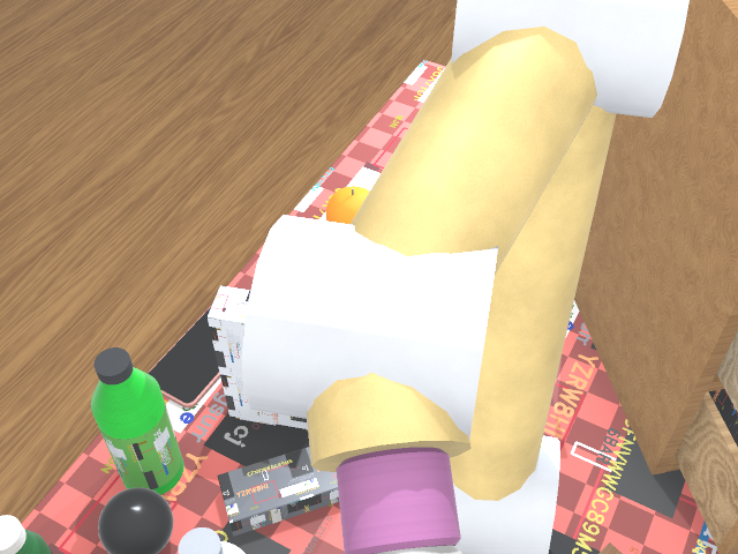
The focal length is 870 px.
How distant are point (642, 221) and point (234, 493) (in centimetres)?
46.5

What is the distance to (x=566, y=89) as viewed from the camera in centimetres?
45.8

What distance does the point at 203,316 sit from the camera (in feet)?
3.298

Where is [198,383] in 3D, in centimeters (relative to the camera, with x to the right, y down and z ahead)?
(-18.3, 11.5, 94.4)

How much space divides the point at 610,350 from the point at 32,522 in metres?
0.613

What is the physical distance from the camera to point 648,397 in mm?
860

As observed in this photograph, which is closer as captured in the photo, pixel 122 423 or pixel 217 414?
pixel 122 423

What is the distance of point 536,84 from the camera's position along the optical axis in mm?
452

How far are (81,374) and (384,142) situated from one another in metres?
0.947

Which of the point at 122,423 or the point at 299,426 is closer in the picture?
the point at 122,423

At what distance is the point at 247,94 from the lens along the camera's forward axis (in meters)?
2.450

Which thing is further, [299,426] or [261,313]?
[299,426]

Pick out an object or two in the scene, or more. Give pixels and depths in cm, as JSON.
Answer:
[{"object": "bottle", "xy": [135, 424], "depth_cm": 77.0}, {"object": "ball", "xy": [135, 522], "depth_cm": 78.0}, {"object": "box", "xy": [276, 491], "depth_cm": 83.7}]

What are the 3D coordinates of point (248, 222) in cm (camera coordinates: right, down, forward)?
(-29.1, -13.2, 211.6)

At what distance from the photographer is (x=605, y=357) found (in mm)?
957

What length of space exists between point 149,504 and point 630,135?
1.836 feet

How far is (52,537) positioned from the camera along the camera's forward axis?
839 mm

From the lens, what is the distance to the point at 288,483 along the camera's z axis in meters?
0.842
